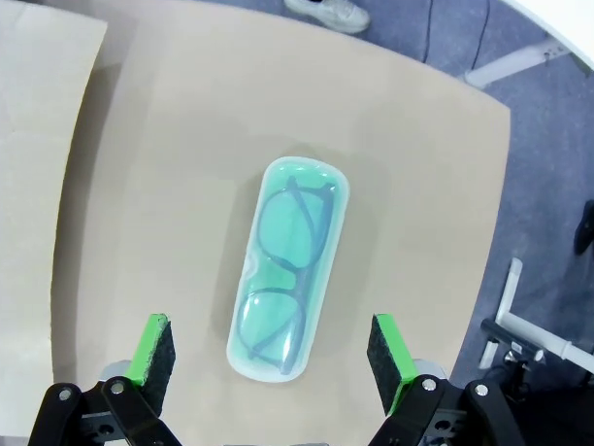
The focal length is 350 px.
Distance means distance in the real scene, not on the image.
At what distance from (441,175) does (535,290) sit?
1468mm

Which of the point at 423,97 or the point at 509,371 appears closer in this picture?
the point at 423,97

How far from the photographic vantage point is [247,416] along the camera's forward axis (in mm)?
270

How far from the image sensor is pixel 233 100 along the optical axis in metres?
0.250

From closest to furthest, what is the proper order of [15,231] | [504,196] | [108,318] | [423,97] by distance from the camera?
[15,231] → [108,318] → [423,97] → [504,196]

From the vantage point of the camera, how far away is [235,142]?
0.827 ft

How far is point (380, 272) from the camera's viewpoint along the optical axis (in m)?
0.276

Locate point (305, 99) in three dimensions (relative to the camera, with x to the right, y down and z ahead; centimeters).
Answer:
(0.6, -9.4, 25.7)

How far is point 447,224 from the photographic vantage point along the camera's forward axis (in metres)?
0.282

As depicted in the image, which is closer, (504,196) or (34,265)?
(34,265)

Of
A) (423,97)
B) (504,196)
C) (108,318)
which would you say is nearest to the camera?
(108,318)

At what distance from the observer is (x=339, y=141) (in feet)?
0.864

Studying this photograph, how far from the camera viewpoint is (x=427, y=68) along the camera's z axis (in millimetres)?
272

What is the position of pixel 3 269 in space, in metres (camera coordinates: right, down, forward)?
(-0.205, 0.031, 0.181)

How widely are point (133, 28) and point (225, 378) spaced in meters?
0.296

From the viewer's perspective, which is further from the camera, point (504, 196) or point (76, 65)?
point (504, 196)

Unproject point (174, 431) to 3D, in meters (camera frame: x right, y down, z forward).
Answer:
(-0.110, 0.186, 0.262)

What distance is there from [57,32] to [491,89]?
148.6 cm

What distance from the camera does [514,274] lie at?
1.269 meters

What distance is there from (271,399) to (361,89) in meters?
0.266

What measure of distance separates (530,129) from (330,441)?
5.009 ft

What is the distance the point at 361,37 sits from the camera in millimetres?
1142

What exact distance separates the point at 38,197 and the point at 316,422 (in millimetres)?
290
